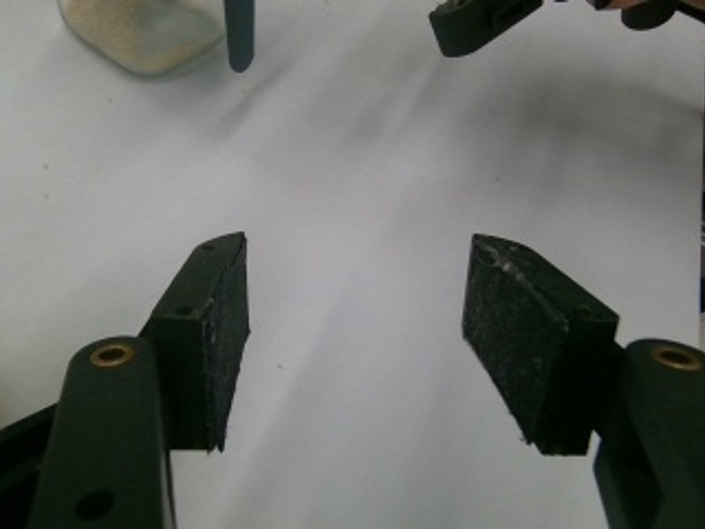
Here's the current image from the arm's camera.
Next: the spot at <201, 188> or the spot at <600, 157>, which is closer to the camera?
spot at <201, 188>
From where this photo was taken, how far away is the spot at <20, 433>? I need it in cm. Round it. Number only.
6
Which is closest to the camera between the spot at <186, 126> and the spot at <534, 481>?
spot at <534, 481>
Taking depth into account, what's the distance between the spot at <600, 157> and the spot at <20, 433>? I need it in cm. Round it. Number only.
31
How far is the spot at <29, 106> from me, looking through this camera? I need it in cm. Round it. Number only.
21
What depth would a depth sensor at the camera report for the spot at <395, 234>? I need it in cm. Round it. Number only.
23
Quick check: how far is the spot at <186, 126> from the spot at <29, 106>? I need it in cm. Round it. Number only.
7
